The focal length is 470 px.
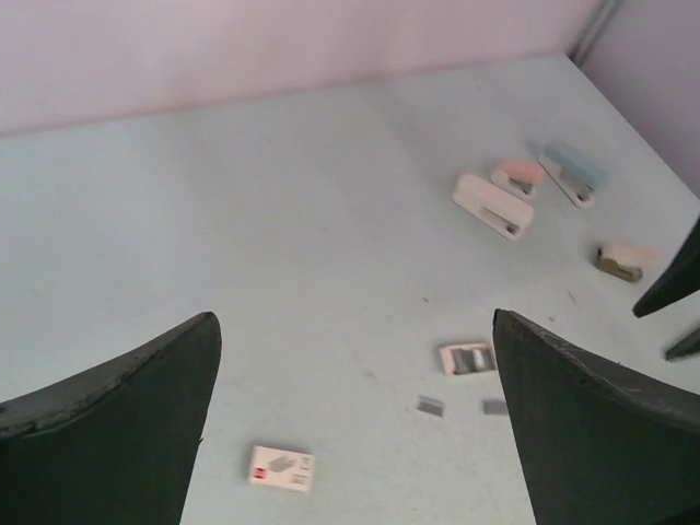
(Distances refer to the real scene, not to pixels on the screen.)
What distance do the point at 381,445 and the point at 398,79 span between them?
0.56 m

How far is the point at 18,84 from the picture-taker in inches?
21.38

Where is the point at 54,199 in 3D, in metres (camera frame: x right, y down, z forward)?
(-0.342, -0.073, 0.548)

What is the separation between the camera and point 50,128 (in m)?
0.60

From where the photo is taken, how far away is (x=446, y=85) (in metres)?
0.76

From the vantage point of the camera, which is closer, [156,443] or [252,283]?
[156,443]

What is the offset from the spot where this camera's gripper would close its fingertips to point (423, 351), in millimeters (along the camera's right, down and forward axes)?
(79, 80, 365)

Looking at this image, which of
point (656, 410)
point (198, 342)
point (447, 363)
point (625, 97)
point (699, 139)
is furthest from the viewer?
point (625, 97)

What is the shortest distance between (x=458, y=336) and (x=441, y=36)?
0.48m

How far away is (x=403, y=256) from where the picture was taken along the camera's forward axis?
575 mm

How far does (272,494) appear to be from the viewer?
0.42 meters

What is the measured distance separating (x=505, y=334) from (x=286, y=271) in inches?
16.69

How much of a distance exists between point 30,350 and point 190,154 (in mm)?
290

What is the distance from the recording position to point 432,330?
52.9 centimetres

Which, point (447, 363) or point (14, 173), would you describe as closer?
point (447, 363)

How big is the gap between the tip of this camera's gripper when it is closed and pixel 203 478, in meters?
0.35

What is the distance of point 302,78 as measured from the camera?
692 millimetres

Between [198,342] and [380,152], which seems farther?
[380,152]

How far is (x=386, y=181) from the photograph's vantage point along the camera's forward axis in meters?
0.63

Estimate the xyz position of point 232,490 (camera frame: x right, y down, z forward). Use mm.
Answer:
(-105, 204, 421)

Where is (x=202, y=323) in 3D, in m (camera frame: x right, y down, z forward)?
(-0.042, 0.017, 0.134)

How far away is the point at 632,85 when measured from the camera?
0.81 metres

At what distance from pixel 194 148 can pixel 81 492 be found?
593 mm

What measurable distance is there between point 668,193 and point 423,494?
1.943 ft

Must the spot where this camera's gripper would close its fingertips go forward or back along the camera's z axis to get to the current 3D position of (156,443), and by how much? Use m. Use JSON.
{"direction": "back", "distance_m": 0.046}

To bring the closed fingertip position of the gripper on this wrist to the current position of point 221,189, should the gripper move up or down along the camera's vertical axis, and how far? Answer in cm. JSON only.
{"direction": "up", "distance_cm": 10.9}

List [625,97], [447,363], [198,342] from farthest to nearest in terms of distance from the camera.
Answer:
[625,97], [447,363], [198,342]
